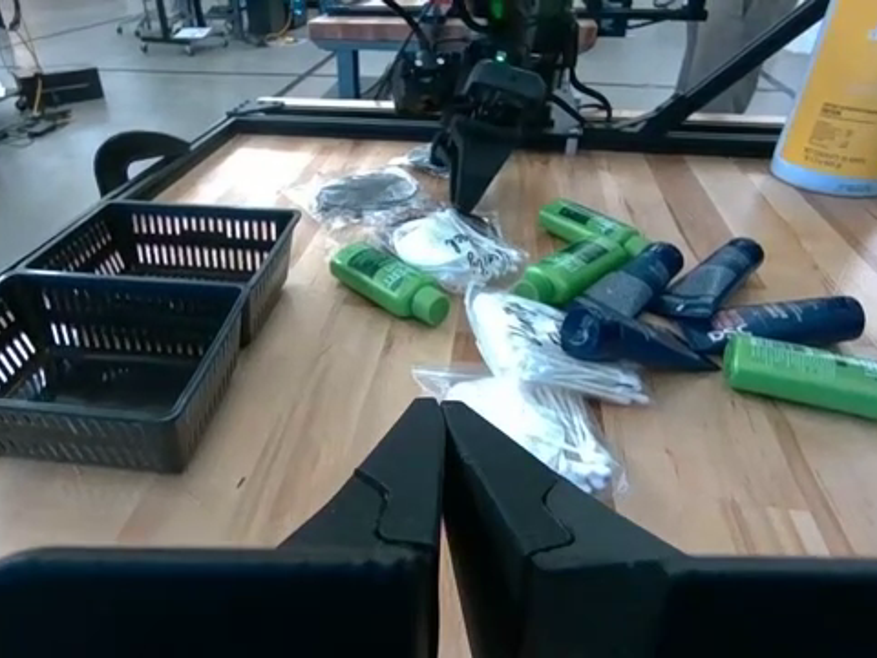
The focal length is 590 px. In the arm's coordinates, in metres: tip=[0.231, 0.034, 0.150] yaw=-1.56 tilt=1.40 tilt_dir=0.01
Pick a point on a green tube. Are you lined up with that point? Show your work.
Green tube: pixel (806, 375)
Going straight down, the gripper lands: below the image
Offset right in the image ≈ 0.225 m
Offset up in the image ≈ 0.188 m
Image right, in the arm's axes = (cos(yaw), sin(yaw)) = (cos(-1.56), sin(-1.56)) = (0.011, -1.000)
Image up, in the arm's axes = (-sin(yaw), cos(yaw)) = (1.000, 0.011)
Move = offset right × image right + offset up × image up = 0.225 × (0.011, -1.000) + 0.188 × (1.000, 0.011) = (0.190, -0.223) m
New position = tip + move = (0.231, 0.034) + (0.190, -0.223) = (0.421, -0.189) m
Length of the move = √(0.190² + (-0.223)²) = 0.293 m
Lined up (within 0.02 m)? 0.293 ≥ 0.02, so no
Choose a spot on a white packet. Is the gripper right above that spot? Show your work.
White packet: pixel (538, 412)
Going straight down, the gripper lands: below the image
Offset right in the image ≈ 0.069 m
Offset up in the image ≈ 0.160 m
Image right, in the arm's axes = (cos(yaw), sin(yaw)) = (cos(-1.56), sin(-1.56)) = (0.011, -1.000)
Image up, in the arm's axes = (-sin(yaw), cos(yaw)) = (1.000, 0.011)
Move = offset right × image right + offset up × image up = 0.069 × (0.011, -1.000) + 0.160 × (1.000, 0.011) = (0.161, -0.067) m
New position = tip + move = (0.231, 0.034) + (0.161, -0.067) = (0.392, -0.033) m
Length of the move = √(0.161² + (-0.067)²) = 0.174 m
Lined up (within 0.02 m)? 0.174 ≥ 0.02, so no
